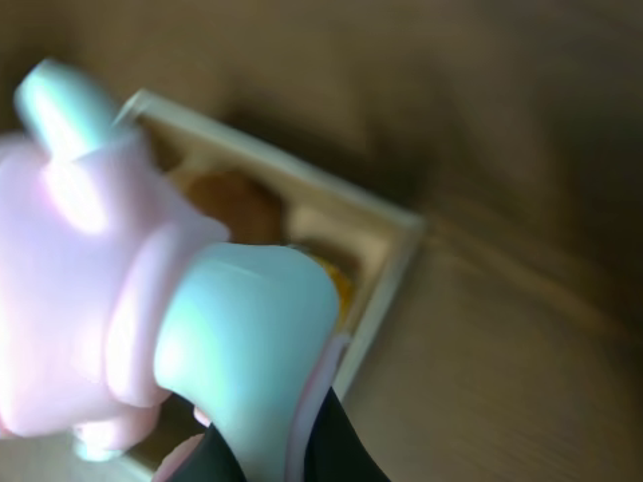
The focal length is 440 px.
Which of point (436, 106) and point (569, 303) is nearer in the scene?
point (569, 303)

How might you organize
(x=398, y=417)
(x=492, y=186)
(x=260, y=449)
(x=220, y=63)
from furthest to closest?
1. (x=220, y=63)
2. (x=492, y=186)
3. (x=398, y=417)
4. (x=260, y=449)

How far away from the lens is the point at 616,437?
0.32m

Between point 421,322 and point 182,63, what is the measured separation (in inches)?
11.61

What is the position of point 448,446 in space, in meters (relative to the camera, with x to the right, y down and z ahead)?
(0.089, 0.146, 0.318)

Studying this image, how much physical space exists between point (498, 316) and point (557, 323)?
0.04 m

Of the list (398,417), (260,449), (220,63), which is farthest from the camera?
(220,63)

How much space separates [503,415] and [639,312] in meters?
0.12

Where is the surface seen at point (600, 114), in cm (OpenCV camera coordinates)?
(21.4, -9.8, 35.6)

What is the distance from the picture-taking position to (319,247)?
1.115 ft

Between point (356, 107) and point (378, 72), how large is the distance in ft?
0.12

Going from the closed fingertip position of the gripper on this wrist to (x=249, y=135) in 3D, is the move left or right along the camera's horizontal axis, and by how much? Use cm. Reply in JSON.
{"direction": "left", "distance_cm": 5.0}

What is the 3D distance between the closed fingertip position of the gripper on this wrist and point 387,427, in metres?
0.25

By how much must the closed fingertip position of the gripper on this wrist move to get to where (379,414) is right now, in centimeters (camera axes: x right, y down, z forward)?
(5.2, 9.2, 22.7)

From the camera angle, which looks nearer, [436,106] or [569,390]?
[569,390]

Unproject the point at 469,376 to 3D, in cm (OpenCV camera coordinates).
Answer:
(10.6, 9.8, 32.5)

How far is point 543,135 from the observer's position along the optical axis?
1.162 ft

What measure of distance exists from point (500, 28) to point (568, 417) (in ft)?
0.99

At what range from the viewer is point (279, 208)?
33.4cm

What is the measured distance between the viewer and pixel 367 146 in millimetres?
356

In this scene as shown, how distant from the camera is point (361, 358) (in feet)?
1.07

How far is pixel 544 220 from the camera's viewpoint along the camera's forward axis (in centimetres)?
34.4

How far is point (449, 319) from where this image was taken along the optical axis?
0.33 m

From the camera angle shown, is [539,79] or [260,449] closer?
[260,449]

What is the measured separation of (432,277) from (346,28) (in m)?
0.22

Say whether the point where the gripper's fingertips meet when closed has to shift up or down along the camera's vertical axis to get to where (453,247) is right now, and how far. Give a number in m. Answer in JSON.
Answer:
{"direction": "up", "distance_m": 0.030}

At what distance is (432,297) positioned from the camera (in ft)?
1.10
